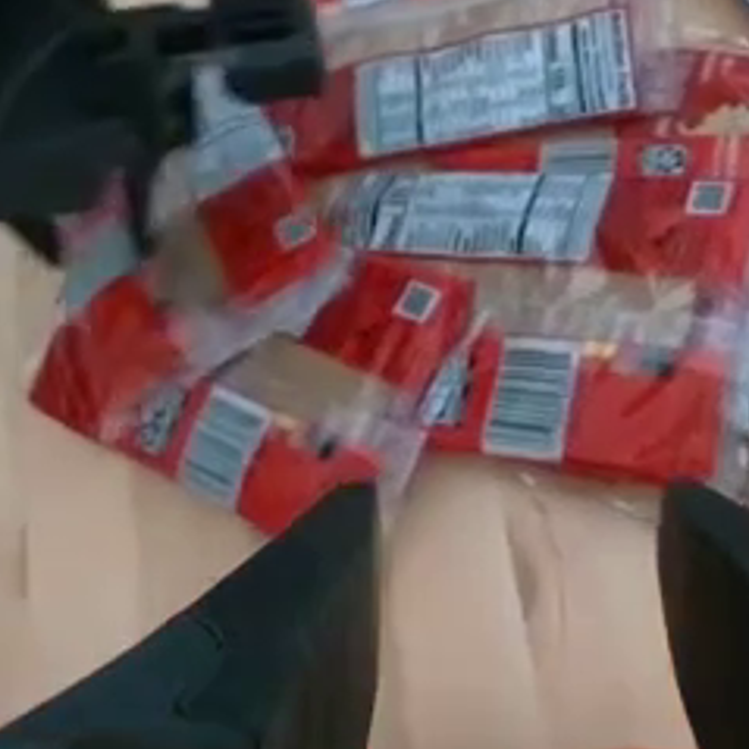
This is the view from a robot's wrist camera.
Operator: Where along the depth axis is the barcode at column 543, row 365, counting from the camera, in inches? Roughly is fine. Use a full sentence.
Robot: The camera is separated from the barcode at column 543, row 365 by 13in.
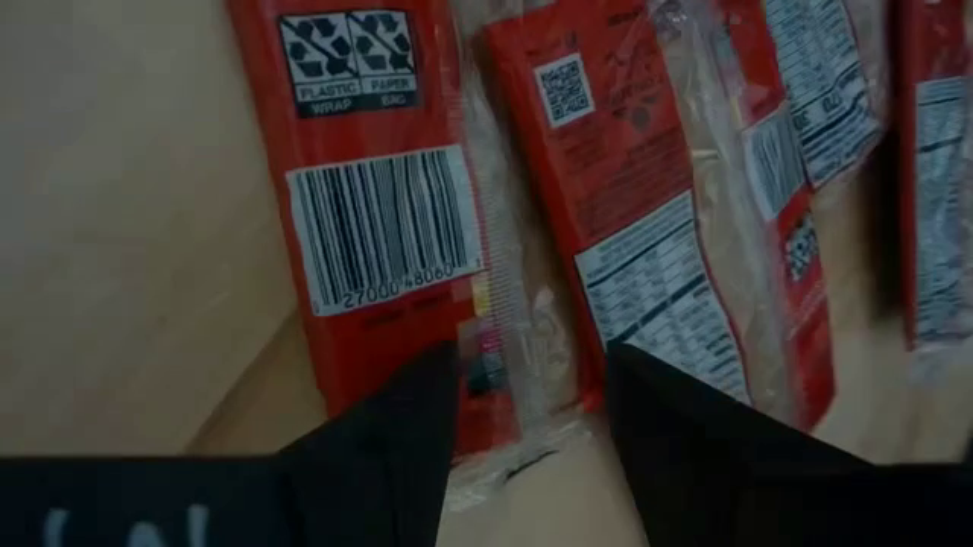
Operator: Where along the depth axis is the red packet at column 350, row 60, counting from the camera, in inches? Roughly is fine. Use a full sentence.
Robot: The camera is separated from the red packet at column 350, row 60 by 4in.
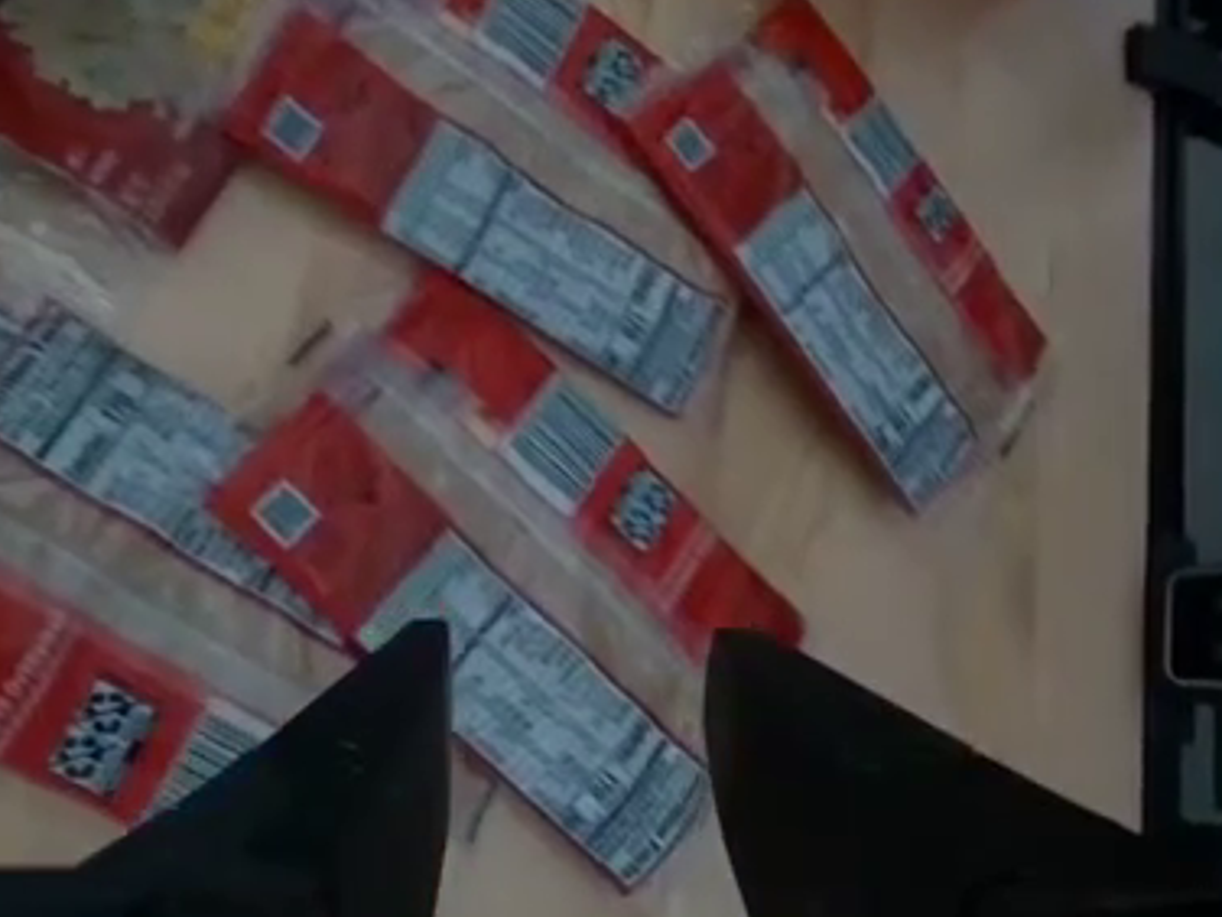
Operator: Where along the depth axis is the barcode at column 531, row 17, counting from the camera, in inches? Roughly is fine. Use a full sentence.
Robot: The camera is separated from the barcode at column 531, row 17 by 13in.
